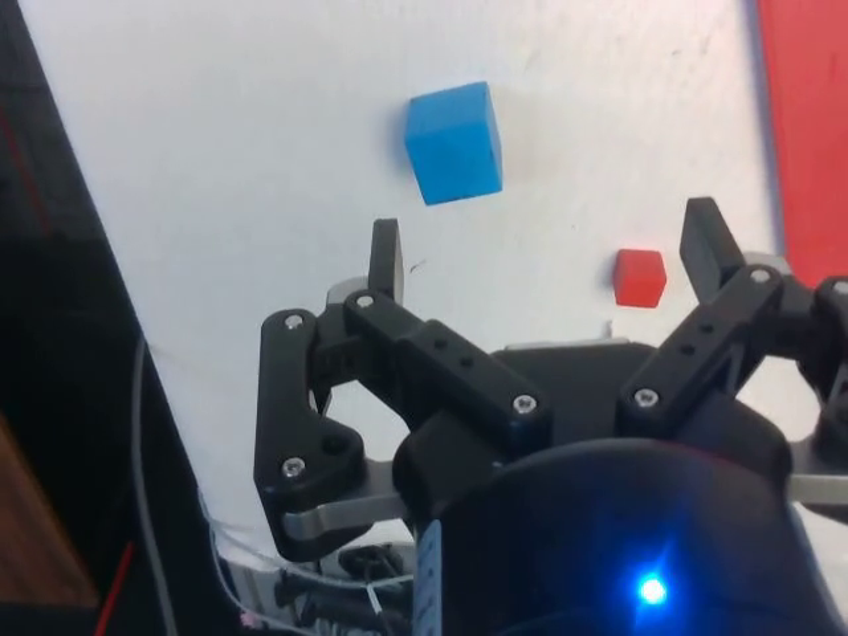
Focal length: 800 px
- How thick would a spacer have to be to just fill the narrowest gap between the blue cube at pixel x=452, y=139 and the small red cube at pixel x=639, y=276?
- 12.1 centimetres
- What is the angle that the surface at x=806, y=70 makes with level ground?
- 1 degree
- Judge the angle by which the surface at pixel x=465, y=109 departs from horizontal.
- 90 degrees
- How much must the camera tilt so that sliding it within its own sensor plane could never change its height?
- 42 degrees
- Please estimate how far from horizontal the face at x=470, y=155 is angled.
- 3 degrees
